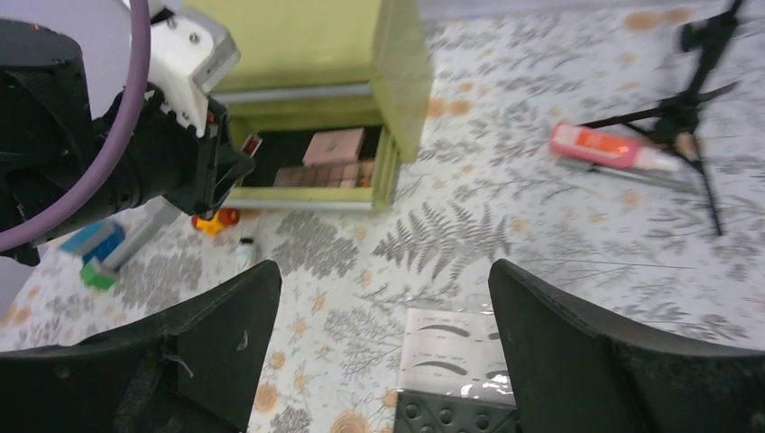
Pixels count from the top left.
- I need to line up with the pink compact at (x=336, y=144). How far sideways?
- Around 0.065 metres to the left.
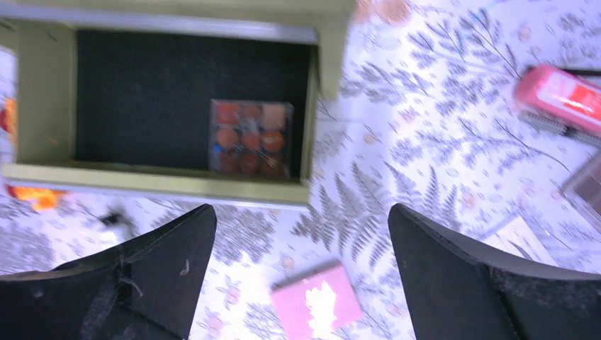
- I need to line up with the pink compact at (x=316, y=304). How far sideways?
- Around 0.013 metres to the right.
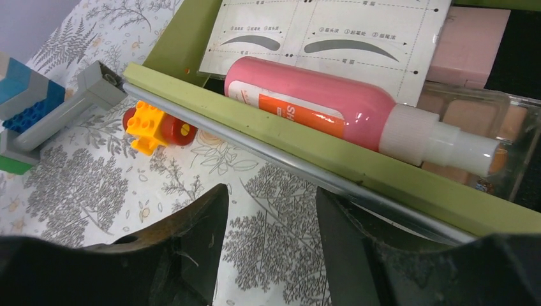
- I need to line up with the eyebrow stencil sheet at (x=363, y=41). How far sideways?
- Around 0.049 metres to the right.
